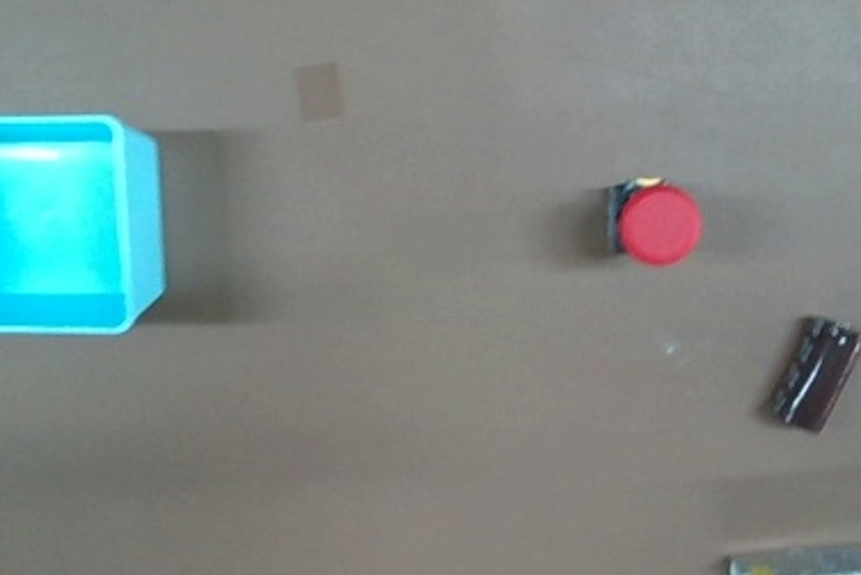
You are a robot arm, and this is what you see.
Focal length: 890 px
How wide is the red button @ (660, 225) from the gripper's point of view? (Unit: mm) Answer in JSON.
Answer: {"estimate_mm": 40}
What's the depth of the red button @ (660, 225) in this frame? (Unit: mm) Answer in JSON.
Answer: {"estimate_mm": 422}
